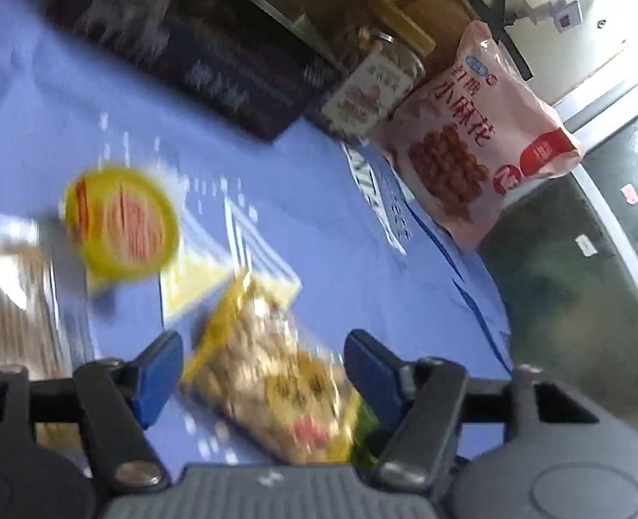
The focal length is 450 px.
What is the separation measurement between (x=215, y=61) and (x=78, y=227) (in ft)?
0.551

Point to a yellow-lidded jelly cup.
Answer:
(122,220)

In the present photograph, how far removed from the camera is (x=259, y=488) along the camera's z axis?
5.8cm

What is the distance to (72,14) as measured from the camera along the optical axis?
0.666 feet

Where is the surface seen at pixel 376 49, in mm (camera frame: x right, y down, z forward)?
(62, -206, 408)

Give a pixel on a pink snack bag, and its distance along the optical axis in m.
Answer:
[475, 140], 0.520 m

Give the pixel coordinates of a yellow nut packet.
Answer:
(276, 388)

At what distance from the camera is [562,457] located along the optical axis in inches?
2.43

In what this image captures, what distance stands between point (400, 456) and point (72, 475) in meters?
0.051

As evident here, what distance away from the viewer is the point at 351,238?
0.347 metres

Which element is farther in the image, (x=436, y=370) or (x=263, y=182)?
(x=263, y=182)

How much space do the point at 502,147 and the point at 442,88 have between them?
4.15 inches

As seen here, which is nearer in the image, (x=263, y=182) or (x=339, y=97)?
(x=263, y=182)

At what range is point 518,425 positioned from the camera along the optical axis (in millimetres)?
74

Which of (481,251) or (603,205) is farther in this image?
(481,251)

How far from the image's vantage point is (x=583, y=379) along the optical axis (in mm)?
591

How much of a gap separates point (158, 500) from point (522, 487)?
5.4 centimetres

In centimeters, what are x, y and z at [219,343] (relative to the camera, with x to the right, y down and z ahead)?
(-3.9, 3.4, 17.4)

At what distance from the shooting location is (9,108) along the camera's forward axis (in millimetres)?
149

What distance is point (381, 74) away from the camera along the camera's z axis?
0.427m
